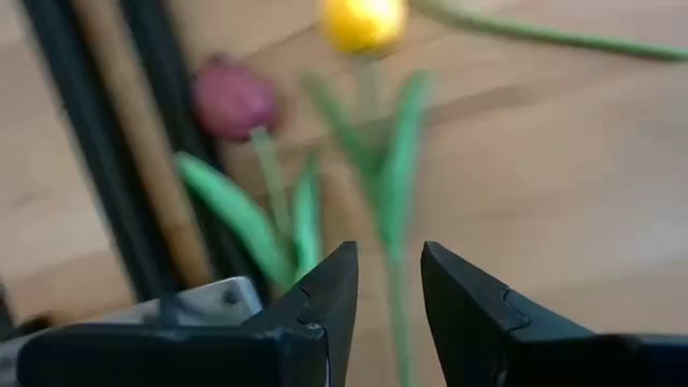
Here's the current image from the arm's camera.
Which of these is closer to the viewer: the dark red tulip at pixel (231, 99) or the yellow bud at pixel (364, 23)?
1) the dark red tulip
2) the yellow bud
2

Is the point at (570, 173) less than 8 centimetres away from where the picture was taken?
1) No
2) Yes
1

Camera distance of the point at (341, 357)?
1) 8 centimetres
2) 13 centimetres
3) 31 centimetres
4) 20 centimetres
1

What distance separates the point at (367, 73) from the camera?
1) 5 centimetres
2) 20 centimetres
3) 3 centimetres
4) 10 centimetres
2

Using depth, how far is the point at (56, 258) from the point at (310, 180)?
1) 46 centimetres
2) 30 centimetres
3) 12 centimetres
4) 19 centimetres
4

